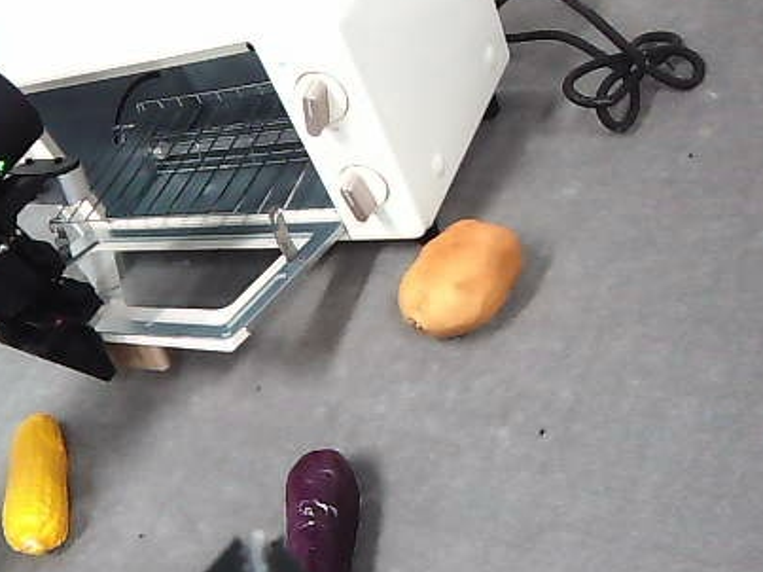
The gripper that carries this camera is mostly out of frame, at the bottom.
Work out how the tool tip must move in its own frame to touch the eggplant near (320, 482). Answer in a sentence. Move the gripper 3.5 cm to the right, 15.7 cm down and 33.2 cm forward.
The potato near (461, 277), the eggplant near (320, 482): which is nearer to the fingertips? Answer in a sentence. That's the eggplant.
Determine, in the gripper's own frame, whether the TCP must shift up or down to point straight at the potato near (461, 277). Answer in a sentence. In the tool frame, the vertical direction toward the potato near (461, 277) is down.
